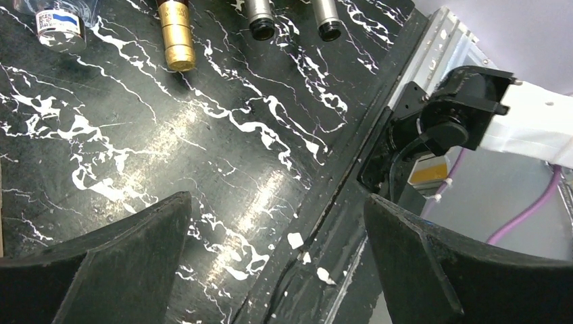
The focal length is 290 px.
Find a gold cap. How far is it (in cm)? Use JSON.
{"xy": [176, 27], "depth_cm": 28.9}
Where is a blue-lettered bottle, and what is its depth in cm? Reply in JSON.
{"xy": [64, 16], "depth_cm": 23.9}
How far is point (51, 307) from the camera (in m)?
0.06
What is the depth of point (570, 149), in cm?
27.0
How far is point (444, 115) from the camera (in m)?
0.32
